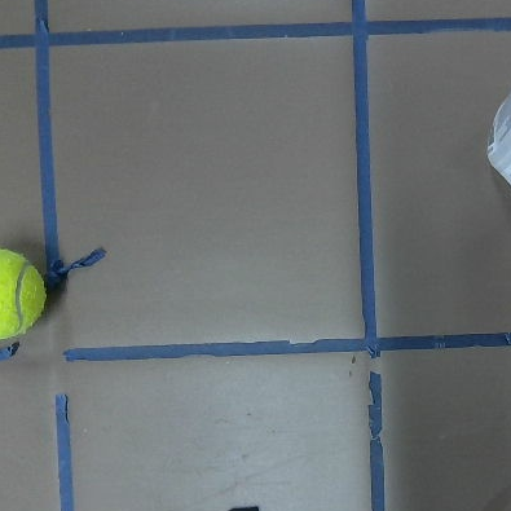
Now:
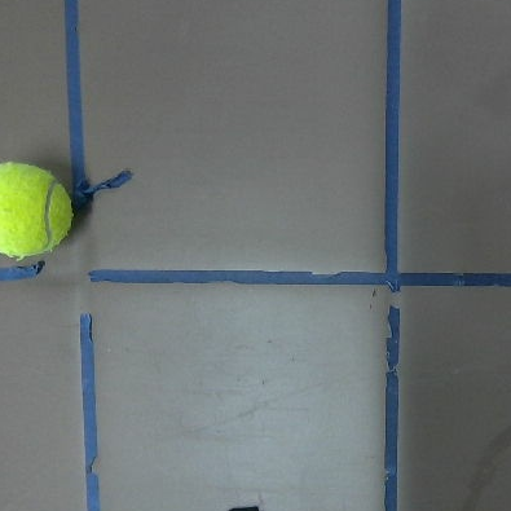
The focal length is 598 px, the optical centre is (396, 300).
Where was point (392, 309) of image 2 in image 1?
[373, 375]
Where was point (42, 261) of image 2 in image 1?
[16, 343]
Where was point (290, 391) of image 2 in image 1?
[272, 465]
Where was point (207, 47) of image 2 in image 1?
[178, 124]
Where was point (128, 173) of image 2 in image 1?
[101, 251]
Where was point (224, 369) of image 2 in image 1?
[203, 445]
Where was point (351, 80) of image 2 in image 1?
[321, 149]
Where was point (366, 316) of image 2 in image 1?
[347, 383]
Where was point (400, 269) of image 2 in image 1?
[379, 334]
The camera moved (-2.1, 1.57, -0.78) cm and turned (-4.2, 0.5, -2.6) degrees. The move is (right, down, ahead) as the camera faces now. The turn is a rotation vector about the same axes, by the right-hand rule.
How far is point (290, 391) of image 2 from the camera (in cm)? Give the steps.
Match in image 1: (272, 465)
Lens distortion: small
With the camera's turn undone = (272, 465) rotated by (4.2, -0.5, 2.6) degrees = (262, 413)
Parallax in x = 262 − 290 = -28 px
Pixels from centre = 262 − 396 = -134 px
Depth = (focal length × move right − pixels from centre × move ahead) / parallax = (598 × (-2.1) − (-134) × (-0.78)) / (-28) = (-1255.8 − 104.52) / (-28) = -1360.32 / (-28) = 48.6 cm
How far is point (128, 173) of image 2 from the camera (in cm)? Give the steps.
Match in image 1: (101, 251)
Lens distortion: small
With the camera's turn undone = (101, 251) rotated by (4.2, -0.5, 2.6) degrees = (95, 193)
Parallax in x = 95 − 128 = -33 px
Pixels from centre = 95 − 396 = -301 px
Depth = (focal length × move right − pixels from centre × move ahead) / parallax = (598 × (-2.1) − (-301) × (-0.78)) / (-33) = (-1255.8 − 234.78) / (-33) = -1490.58 / (-33) = 45.2 cm
